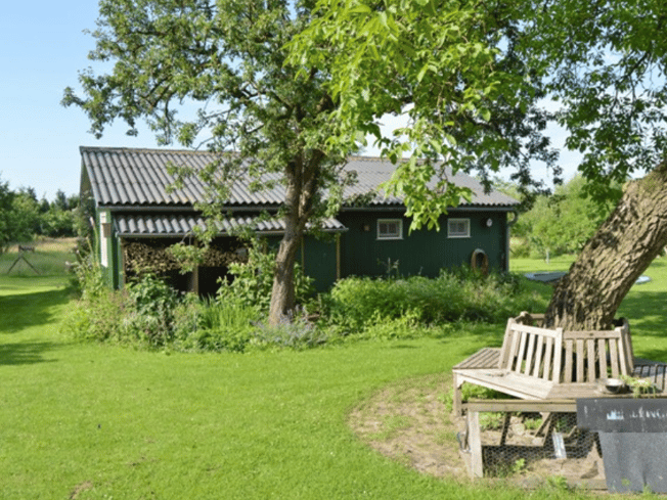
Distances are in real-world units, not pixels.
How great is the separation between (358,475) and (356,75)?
11.0 ft

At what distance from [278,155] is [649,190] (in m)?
5.80

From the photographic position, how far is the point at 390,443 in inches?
228

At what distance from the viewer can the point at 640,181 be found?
5.66 metres

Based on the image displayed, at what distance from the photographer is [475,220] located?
19.5 m

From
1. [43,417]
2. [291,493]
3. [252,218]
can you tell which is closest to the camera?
[291,493]

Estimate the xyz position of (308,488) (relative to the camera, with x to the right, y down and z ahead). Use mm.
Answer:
(-197, 1878, 4726)

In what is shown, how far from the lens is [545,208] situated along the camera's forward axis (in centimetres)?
3444

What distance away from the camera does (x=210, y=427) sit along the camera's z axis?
6.18 meters

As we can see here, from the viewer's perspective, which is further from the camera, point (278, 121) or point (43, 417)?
point (278, 121)

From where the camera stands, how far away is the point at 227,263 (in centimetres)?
1406

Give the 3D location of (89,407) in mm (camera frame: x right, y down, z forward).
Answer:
(-2845, 1837, 6989)

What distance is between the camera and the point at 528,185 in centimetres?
1245

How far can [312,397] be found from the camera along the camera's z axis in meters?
7.32

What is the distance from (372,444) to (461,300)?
26.2 ft

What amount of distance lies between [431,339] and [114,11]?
8.08m

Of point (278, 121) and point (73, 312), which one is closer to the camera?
point (278, 121)

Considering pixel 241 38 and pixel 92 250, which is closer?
pixel 241 38

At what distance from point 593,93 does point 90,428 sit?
864 cm

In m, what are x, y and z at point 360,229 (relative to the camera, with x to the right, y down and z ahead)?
(0.79, -0.59, 17.46)

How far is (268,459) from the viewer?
17.4 ft

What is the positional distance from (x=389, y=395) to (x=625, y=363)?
285cm

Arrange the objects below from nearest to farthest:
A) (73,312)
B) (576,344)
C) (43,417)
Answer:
(576,344)
(43,417)
(73,312)
